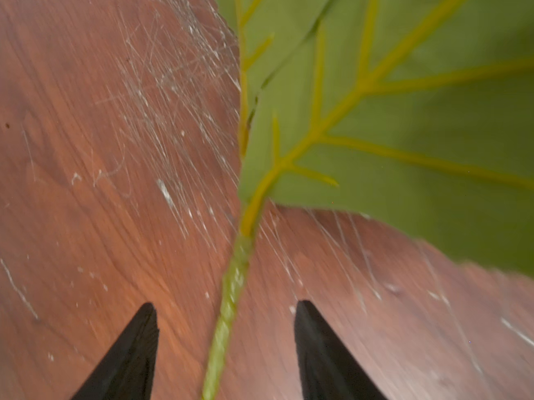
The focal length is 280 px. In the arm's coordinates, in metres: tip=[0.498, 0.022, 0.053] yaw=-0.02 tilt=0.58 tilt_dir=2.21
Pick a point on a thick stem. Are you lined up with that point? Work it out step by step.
Thick stem: pixel (235, 274)
Spot straight below the gripper: (262, 273)
Error right in the picture ≈ -0.014 m
Error up in the picture ≈ -0.002 m
Picture right, in the arm's axes = (cos(yaw), sin(yaw)) = (cos(-0.02), sin(-0.02)) = (1.000, -0.020)
Picture up, in the arm's axes = (-sin(yaw), cos(yaw)) = (0.020, 1.000)
Move = error right · picture right + error up · picture up = -0.014 · (1.000, -0.020) + (-0.002) · (0.020, 1.000) = (-0.014, -0.002) m
Goal = tip + move = (0.498, 0.022) + (-0.014, -0.002) = (0.484, 0.020) m
Distance to move = √((-0.014)² + (-0.002)²) = 0.014 m
Lined up (within 0.02 m)? 0.014 < 0.02, so yes
